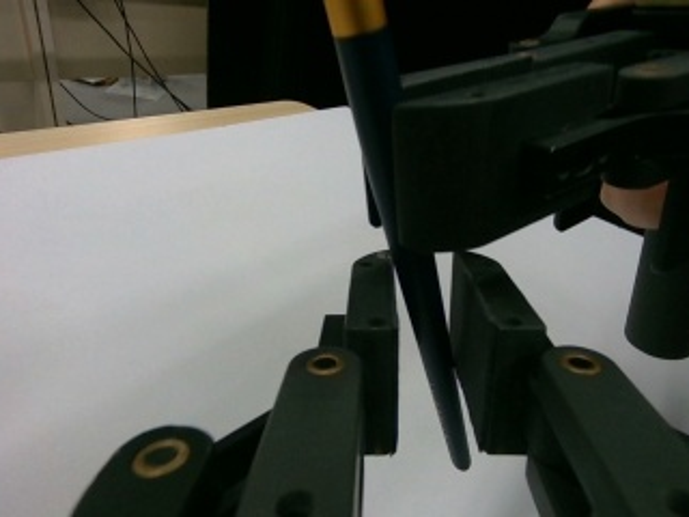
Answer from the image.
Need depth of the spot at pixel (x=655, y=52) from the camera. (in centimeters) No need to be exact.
Along the camera's viewing axis, the spot at pixel (x=655, y=52) is 10 cm out.
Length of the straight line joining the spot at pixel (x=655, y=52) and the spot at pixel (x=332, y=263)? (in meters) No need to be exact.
The real-world distance between the spot at pixel (x=655, y=52) and the spot at pixel (x=332, y=263) is approximately 0.25 m.
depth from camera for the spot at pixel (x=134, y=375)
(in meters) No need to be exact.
The estimated depth of the spot at pixel (x=134, y=375) from the camera is 0.22 m.
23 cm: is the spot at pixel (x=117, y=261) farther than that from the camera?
yep
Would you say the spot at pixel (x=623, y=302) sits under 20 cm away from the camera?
nope
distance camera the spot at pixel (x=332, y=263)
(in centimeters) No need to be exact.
Along the camera's viewing axis, the spot at pixel (x=332, y=263) is 33 cm out.
